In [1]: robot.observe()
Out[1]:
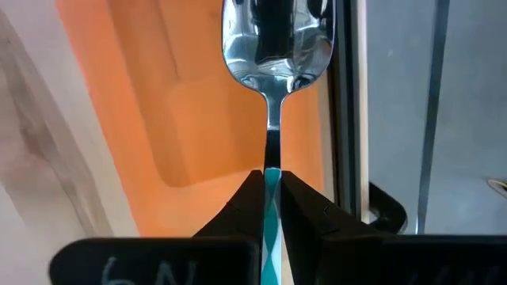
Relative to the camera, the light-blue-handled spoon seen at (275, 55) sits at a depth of 3.8 inches.
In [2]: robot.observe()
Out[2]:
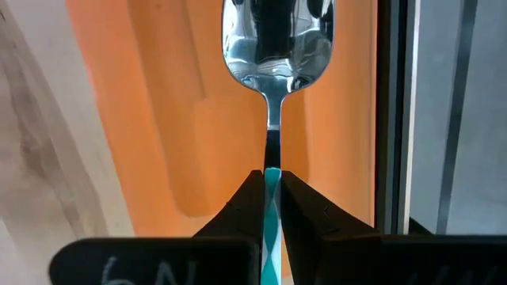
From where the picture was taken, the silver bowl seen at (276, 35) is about 3.7 inches away.
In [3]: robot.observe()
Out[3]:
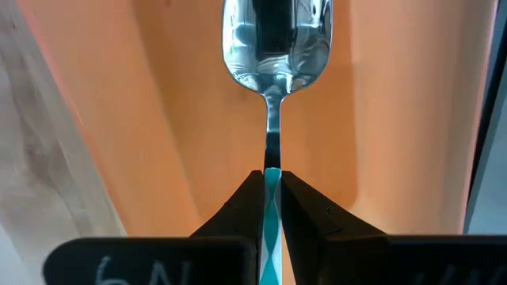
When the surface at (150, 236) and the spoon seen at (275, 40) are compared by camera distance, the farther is the surface at (150, 236).
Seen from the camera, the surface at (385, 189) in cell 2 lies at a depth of 8.4 inches.
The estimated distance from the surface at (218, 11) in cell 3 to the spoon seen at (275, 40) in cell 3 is 1.9 inches.
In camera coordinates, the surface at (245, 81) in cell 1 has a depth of 3.9 inches.
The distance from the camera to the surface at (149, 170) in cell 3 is 5.8 inches.
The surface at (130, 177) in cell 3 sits 5.8 inches from the camera.
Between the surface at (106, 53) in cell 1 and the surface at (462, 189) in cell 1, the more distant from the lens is the surface at (462, 189) in cell 1.
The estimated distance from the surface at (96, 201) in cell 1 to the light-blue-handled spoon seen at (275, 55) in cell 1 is 7.8 inches.
